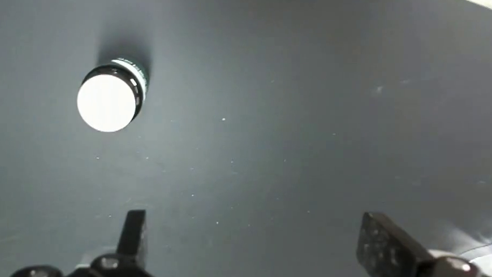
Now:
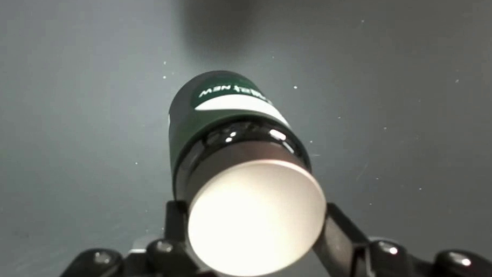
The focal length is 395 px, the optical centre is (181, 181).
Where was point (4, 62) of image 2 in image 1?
[8, 62]
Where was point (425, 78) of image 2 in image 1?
[313, 127]
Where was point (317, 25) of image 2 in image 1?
[242, 77]
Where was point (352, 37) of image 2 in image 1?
[265, 90]
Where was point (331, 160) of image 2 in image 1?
[245, 178]
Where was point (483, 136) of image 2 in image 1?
[351, 176]
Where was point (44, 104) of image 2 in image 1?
[33, 100]
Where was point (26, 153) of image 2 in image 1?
[10, 136]
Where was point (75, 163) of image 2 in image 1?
[48, 150]
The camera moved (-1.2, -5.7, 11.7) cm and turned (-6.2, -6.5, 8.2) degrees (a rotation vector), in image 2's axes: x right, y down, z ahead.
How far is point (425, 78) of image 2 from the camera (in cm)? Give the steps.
In image 1: (313, 127)
Lens distortion: small
Corrected for the turn = (313, 127) rotated by (6.2, 6.5, -8.2) degrees = (356, 56)
Parallax in x = 356 - 425 = -69 px
Pixels from centre = 356 - 181 = 175 px
Depth = (focal length * move right - pixels from centre * move ahead) / parallax = (395 * (-1.2) - 175 * 11.7) / (-69) = (-474 - 2047.5) / (-69) = -2521.5 / (-69) = 36.5 cm
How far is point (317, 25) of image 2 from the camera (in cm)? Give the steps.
In image 1: (242, 77)
Lens distortion: small
Corrected for the turn = (242, 77) rotated by (6.2, 6.5, -8.2) degrees = (272, 15)
Parallax in x = 272 - 317 = -45 px
Pixels from centre = 272 - 181 = 91 px
Depth = (focal length * move right - pixels from centre * move ahead) / parallax = (395 * (-1.2) - 91 * 11.7) / (-45) = (-474 - 1064.7) / (-45) = -1538.7 / (-45) = 34.2 cm
